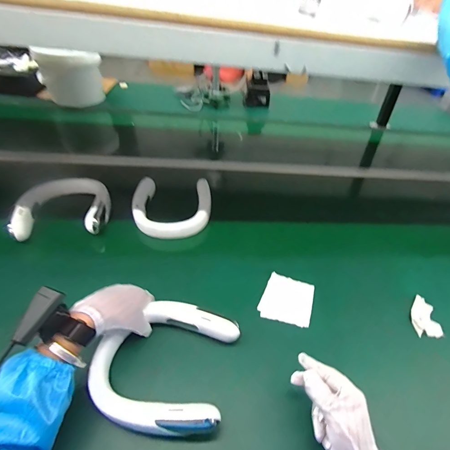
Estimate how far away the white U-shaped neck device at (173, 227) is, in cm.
74.1
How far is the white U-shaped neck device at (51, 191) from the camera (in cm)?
69.0
